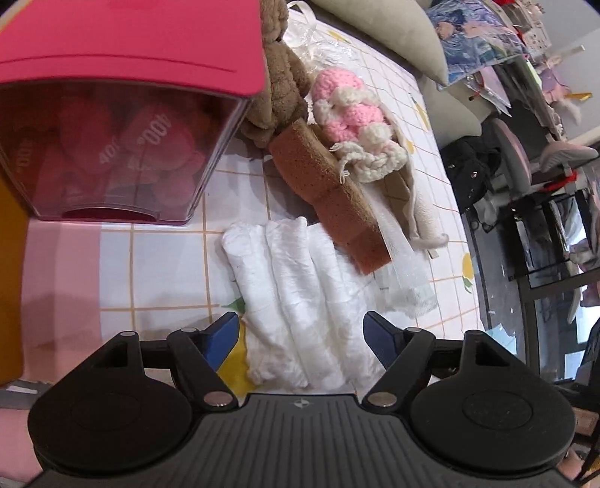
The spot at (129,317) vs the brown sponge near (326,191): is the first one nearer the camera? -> yes
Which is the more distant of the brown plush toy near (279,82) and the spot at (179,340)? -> the brown plush toy near (279,82)
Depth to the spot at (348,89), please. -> roughly 16.3cm
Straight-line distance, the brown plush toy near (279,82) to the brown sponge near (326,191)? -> roughly 8.3cm
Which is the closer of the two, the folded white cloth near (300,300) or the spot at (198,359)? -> the spot at (198,359)
